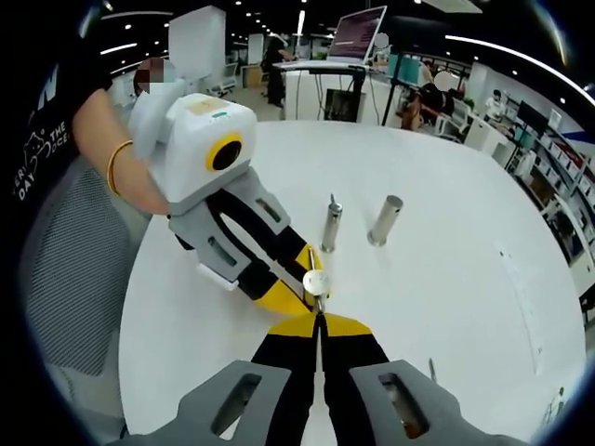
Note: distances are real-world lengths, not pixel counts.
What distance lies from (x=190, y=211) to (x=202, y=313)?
11.0 cm

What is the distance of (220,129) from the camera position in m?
0.09

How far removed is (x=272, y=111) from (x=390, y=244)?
3077mm

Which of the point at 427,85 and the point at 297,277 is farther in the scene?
the point at 427,85

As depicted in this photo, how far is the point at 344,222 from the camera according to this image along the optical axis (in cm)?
25.5

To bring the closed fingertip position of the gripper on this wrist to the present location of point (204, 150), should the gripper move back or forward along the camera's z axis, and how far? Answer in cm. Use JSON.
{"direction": "back", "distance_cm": 3.9}

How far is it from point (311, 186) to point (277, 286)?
197mm

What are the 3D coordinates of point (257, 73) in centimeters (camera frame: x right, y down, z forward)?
(-117.9, -340.8, 329.1)

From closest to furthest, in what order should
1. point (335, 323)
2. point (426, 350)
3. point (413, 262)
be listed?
point (335, 323) → point (426, 350) → point (413, 262)

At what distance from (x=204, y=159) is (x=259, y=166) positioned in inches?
9.79

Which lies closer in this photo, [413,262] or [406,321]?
[406,321]

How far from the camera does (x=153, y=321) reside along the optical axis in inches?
5.68

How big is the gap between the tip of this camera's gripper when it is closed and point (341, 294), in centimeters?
7.1

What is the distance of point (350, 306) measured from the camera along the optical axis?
0.18 m

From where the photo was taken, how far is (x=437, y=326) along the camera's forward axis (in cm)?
16.3

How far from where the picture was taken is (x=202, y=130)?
8.0 cm

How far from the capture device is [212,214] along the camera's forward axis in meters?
0.13

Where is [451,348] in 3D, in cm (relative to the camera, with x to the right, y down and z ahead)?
(15.6, 13.5, 14.3)

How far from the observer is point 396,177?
336 mm

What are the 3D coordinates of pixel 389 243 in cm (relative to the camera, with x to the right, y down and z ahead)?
(10.0, 2.2, 23.6)

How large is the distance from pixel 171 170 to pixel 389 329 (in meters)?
0.22

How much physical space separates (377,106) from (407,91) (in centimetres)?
52.5

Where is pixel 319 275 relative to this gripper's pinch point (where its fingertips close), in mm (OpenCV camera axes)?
(3, -27, 10)

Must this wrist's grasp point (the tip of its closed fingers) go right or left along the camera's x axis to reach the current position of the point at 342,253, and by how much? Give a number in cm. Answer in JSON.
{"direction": "right", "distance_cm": 3.3}

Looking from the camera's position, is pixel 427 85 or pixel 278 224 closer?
pixel 278 224

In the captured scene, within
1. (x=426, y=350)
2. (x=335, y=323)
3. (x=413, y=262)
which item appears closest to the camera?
(x=335, y=323)

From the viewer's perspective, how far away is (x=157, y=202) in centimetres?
11.7
